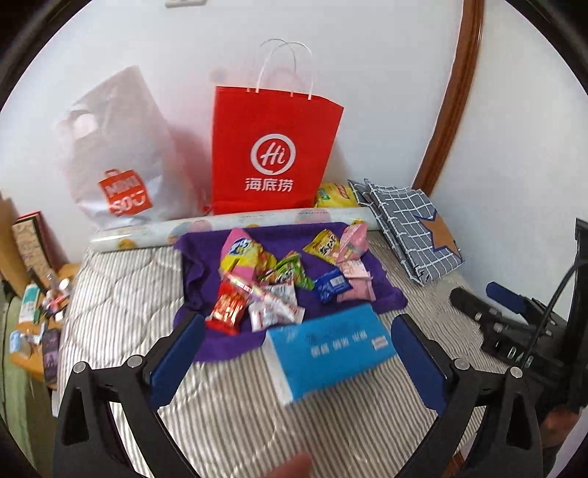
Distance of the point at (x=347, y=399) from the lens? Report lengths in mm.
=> about 248mm
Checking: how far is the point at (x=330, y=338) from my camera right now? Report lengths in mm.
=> about 253mm
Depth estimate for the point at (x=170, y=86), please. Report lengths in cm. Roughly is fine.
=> about 32cm
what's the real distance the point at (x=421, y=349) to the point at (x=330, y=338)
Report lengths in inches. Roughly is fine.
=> about 7in
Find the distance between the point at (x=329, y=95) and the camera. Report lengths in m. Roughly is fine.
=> about 0.45m
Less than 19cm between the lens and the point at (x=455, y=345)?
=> no
